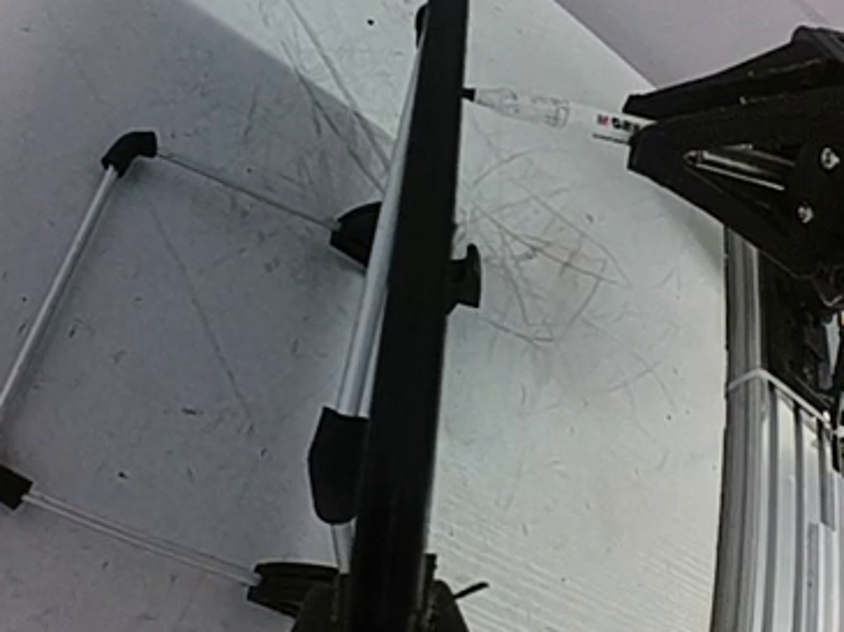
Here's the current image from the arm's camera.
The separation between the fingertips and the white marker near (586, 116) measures 0.17 m.
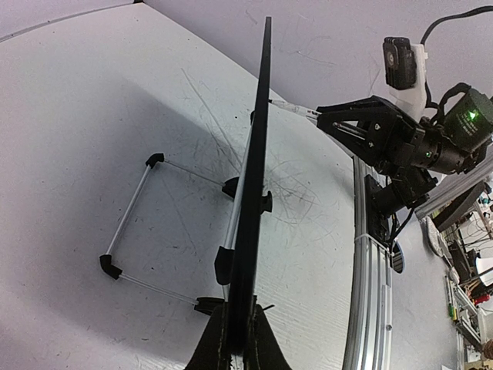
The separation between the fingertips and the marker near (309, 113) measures 0.22 m.
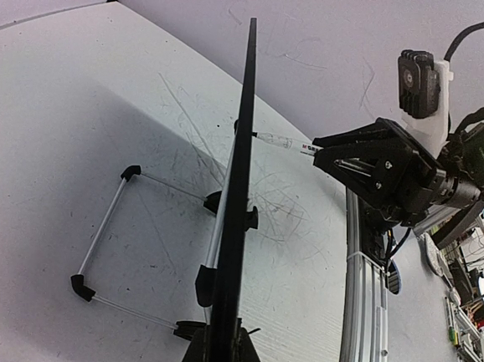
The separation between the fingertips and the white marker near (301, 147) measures 0.17 m.
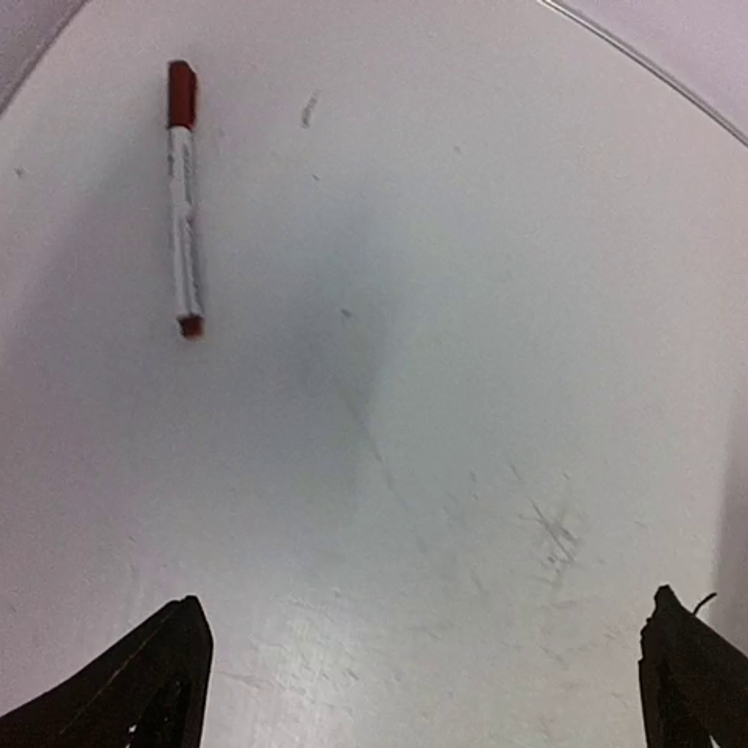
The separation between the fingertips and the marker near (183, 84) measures 0.26 m.
